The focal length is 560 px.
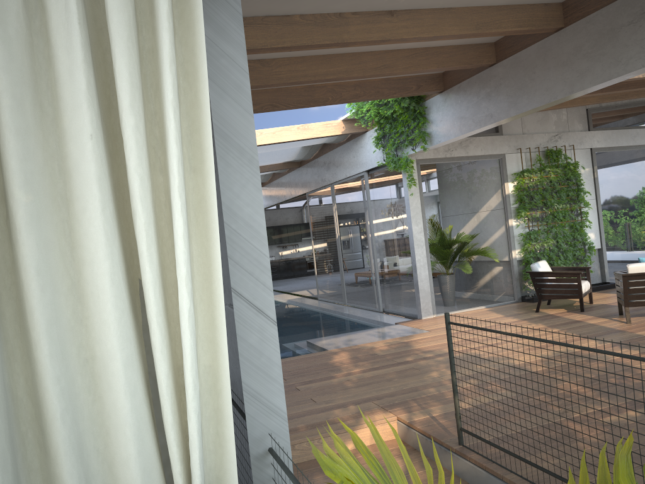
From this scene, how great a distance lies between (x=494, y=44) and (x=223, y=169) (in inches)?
237

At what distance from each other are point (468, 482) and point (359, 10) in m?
3.93

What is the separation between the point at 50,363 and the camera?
4.74ft

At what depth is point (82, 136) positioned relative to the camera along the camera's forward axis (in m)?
1.50

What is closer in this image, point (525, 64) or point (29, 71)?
point (29, 71)

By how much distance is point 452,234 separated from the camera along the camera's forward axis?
9.56 meters

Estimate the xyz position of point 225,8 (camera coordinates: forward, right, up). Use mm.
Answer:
(1820, -317, 760)

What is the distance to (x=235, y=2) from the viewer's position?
72.1 inches

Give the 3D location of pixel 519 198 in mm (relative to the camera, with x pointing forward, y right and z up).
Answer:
(9869, 3478, 773)

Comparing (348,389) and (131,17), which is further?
(348,389)

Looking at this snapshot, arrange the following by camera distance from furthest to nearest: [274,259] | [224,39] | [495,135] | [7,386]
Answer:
[274,259] > [495,135] > [224,39] > [7,386]

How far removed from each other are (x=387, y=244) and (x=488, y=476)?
7.09m

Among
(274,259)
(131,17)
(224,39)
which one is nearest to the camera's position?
(131,17)

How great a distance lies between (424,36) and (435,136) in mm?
3139

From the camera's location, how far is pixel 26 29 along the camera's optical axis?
149cm

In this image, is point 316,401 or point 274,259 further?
point 274,259

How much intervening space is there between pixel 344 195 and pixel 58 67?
10.4 metres

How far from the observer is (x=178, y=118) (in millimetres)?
1595

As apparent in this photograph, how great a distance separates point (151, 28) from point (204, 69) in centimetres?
20

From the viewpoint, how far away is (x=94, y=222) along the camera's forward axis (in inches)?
59.3

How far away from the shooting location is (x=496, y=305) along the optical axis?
32.1 ft

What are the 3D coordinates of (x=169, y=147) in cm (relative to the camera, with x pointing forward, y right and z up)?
(159, -44, 27)

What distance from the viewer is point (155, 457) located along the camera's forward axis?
1614 millimetres
